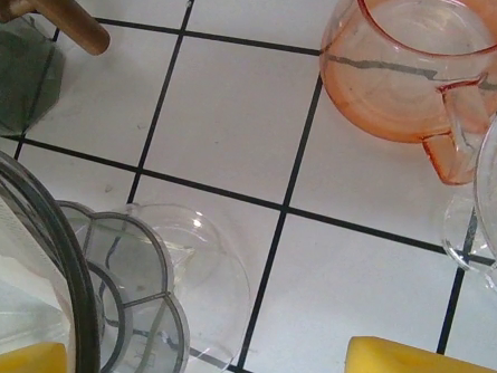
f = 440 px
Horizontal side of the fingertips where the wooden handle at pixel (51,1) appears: left
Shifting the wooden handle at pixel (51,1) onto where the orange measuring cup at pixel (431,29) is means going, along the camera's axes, 221 mm right, 12 mm down and 8 mm forward.
